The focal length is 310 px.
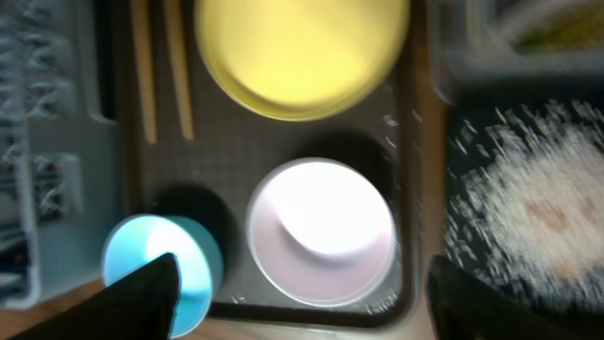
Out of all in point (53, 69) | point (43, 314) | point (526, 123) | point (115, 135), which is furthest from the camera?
point (43, 314)

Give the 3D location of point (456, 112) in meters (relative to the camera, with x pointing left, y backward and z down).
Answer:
(-0.134, -0.259, -0.048)

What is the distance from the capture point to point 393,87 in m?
0.270

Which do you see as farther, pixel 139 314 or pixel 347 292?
pixel 347 292

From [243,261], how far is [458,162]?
0.226 m

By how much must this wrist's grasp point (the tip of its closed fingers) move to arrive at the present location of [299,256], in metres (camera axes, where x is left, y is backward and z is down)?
(-0.001, -0.199, 0.049)

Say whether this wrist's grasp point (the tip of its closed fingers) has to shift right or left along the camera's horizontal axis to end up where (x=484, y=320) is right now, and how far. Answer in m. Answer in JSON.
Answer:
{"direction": "right", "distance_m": 0.040}

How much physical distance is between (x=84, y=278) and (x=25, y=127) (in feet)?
0.501

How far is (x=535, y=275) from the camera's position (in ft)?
0.829

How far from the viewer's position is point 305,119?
0.906 feet

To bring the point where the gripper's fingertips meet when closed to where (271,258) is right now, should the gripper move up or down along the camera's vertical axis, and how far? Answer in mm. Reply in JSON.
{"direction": "down", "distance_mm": 45}

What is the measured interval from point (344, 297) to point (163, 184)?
22.2 centimetres

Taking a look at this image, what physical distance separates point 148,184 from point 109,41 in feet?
0.525

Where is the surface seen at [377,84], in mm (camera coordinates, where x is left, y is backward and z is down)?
(-69, -269, -74)

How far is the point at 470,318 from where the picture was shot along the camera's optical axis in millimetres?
71

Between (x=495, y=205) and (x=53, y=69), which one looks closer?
(x=495, y=205)

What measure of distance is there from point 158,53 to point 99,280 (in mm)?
279

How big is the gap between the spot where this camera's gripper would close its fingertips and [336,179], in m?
0.188

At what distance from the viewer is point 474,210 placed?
26.2 centimetres

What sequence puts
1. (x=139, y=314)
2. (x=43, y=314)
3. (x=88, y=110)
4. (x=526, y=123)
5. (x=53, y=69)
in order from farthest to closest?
(x=43, y=314) → (x=88, y=110) → (x=53, y=69) → (x=526, y=123) → (x=139, y=314)

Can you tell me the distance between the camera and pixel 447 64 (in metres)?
0.256

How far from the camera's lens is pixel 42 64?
271 mm

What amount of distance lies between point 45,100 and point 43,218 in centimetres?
10.5

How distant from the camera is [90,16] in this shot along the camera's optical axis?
1.013 feet

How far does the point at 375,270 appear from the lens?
248 millimetres

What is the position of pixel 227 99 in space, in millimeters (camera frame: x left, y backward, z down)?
(72, -308, -70)

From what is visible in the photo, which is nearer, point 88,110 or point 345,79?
point 345,79
